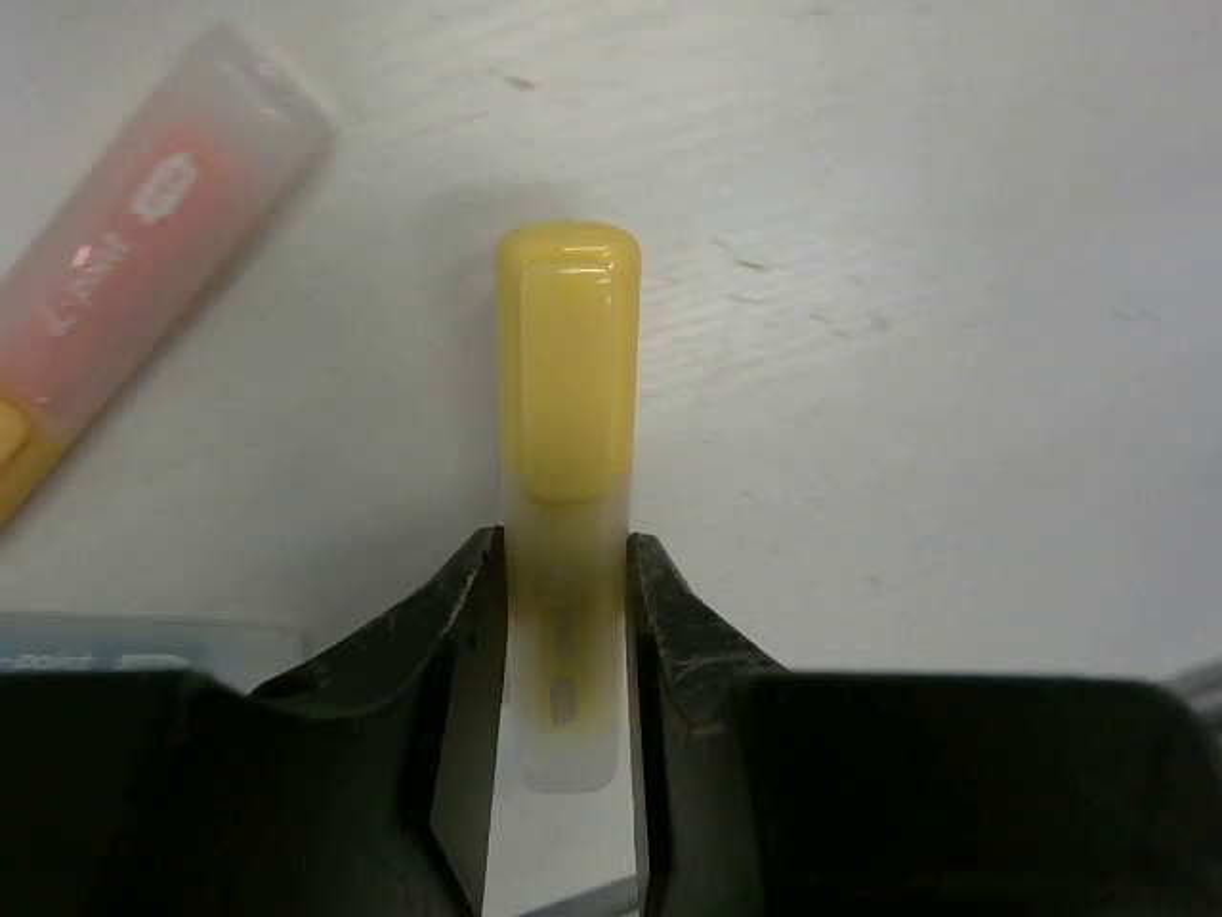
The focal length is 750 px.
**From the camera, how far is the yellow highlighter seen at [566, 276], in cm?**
Looks like 11.5 centimetres.

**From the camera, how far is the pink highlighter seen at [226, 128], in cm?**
Looks like 12.9 centimetres.

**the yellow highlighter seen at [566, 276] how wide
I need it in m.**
About 0.022 metres across.

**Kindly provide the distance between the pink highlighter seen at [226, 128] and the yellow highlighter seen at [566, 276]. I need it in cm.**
roughly 6.8 centimetres

